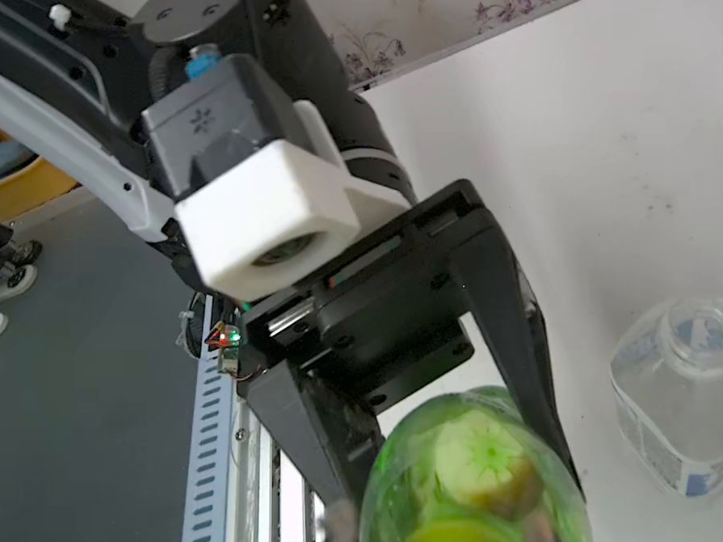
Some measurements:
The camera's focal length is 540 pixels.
Depth estimate for point [243, 265], please. (in millimeters) Roughly is fine. Format: JSON
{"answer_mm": 127}
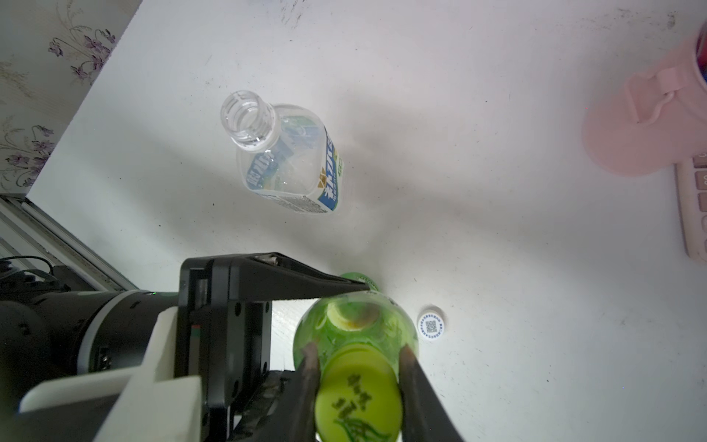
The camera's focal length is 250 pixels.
Depth estimate for point [434, 88], please. (in millimeters) Roughly is fine. Format: JSON
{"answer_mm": 333}
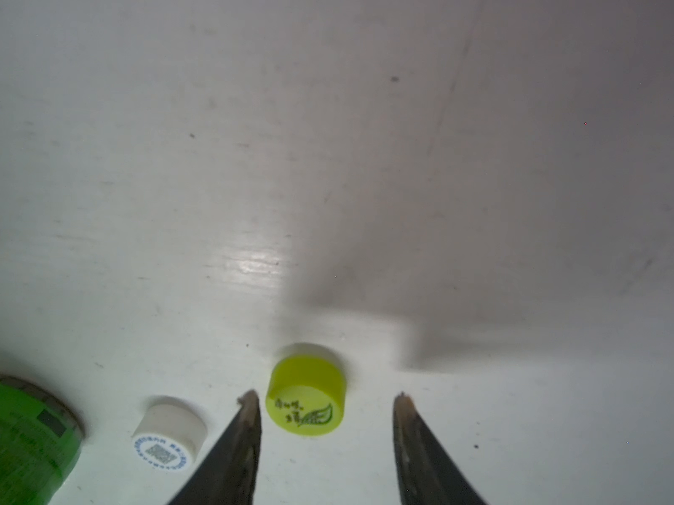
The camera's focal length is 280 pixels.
Depth estimate for point [60, 69], please. (in millimeters) Roughly is fine. Format: JSON
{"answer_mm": 66}
